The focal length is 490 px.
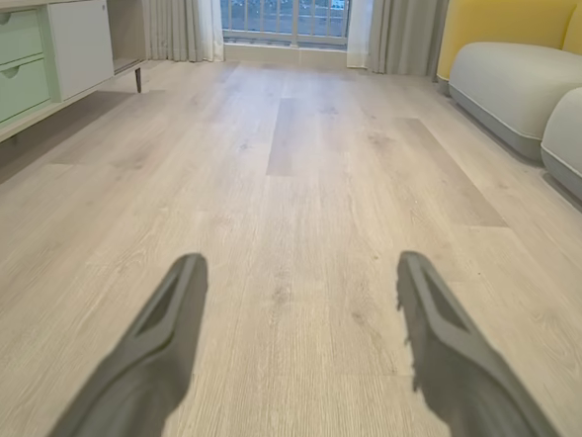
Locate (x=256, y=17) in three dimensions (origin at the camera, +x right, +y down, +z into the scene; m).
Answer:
(-0.274, -1.592, 3.828)

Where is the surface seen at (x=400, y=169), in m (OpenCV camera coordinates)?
(0.399, -0.179, 1.756)

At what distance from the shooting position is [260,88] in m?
2.909

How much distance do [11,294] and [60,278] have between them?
3.80 inches

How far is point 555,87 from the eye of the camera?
173.1 cm

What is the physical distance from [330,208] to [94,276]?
0.669 metres

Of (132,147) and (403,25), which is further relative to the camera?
(403,25)

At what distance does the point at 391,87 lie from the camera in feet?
10.415

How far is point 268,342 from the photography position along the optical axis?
35.43 inches

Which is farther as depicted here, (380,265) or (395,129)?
(395,129)

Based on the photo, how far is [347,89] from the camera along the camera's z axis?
3042 millimetres

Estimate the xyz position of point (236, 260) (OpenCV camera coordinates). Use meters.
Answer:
(-0.126, 0.097, 1.148)

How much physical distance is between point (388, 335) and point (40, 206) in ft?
3.357

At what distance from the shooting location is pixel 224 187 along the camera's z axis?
5.073 ft

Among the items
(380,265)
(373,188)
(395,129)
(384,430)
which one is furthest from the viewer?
(395,129)

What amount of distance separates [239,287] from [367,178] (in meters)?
0.774

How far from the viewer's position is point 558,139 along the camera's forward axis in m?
1.613

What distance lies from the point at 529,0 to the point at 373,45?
1.294 metres

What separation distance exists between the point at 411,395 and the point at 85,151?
1462 millimetres

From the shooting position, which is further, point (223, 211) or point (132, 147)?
point (132, 147)

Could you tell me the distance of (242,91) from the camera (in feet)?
9.293

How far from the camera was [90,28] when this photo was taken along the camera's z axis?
1890 mm

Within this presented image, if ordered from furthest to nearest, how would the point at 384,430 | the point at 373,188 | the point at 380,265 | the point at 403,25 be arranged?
the point at 403,25
the point at 373,188
the point at 380,265
the point at 384,430
